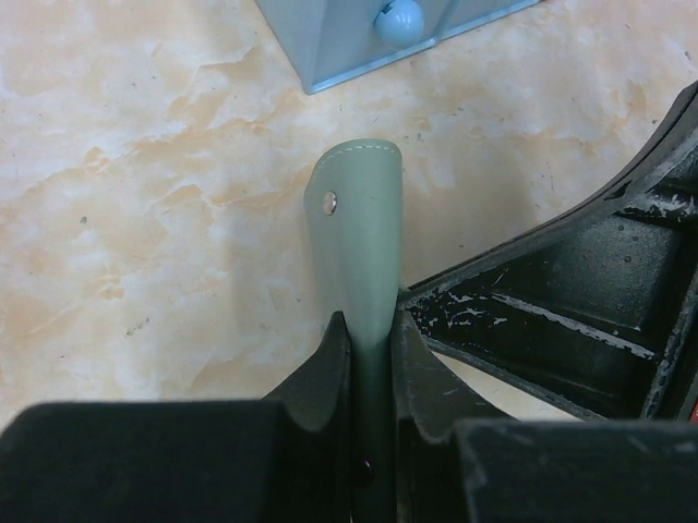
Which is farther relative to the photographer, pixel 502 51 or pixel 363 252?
pixel 502 51

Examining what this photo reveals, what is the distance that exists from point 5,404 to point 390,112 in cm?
18.6

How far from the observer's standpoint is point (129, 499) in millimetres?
31

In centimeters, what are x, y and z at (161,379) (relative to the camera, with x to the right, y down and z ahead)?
(-6.7, 4.3, 17.4)

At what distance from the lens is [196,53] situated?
0.203m

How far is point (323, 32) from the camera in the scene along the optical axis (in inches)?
6.64

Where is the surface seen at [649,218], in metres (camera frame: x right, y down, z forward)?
(0.080, -0.011, 0.119)

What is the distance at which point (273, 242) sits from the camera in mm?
193

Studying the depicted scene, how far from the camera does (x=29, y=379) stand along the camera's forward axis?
0.165 m

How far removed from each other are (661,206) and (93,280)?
18.4 centimetres

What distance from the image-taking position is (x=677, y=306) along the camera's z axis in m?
0.115

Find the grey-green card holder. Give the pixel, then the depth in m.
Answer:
(361,233), 0.123 m

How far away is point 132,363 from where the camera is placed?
0.173 metres

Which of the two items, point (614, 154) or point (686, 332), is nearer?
point (686, 332)

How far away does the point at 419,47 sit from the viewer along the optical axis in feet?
0.732

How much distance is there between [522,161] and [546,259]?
0.355ft

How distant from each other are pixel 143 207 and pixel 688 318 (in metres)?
0.183

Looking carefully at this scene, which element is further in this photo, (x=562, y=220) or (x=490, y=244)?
(x=490, y=244)
